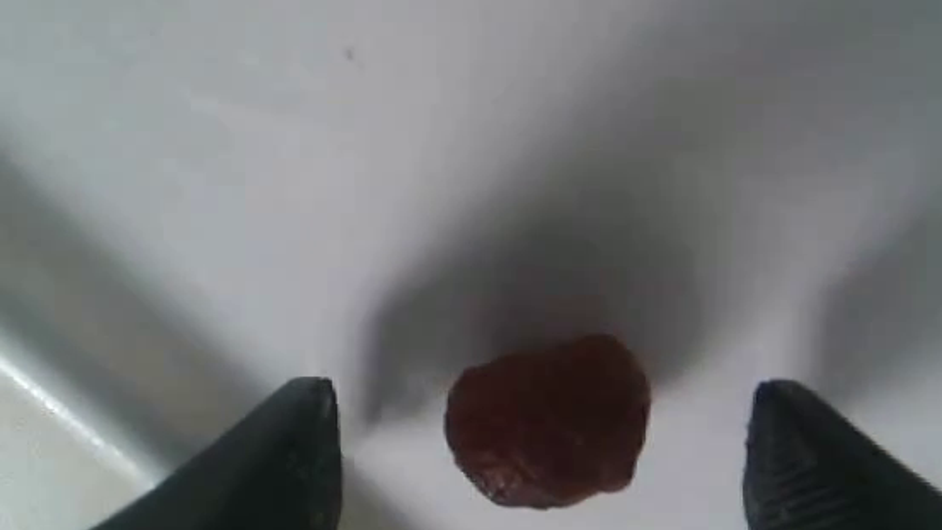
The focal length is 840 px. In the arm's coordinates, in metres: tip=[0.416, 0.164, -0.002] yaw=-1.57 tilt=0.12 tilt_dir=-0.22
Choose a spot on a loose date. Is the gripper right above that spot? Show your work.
Loose date: at (549, 420)
Going straight down, the gripper lands at: (553, 443)
Gap right in the picture ≈ -0.001 m
Gap up in the picture ≈ 0.008 m
Picture right, in the arm's axes = (cos(yaw), sin(yaw)) = (cos(-1.57), sin(-1.57)) = (0.001, -1.000)
Picture up, in the arm's axes = (-sin(yaw), cos(yaw)) = (1.000, 0.001)
Move = gap right × picture right + gap up × picture up = -0.001 × (0.001, -1.000) + 0.008 × (1.000, 0.001) = (0.008, 0.001) m
Goal = tip + move = (0.416, 0.164) + (0.008, 0.001) = (0.424, 0.165) m
Length of the move = √(0.008² + 0.001²) = 0.008 m
Lined up (within 0.02 m)? 0.008 < 0.02, so yes
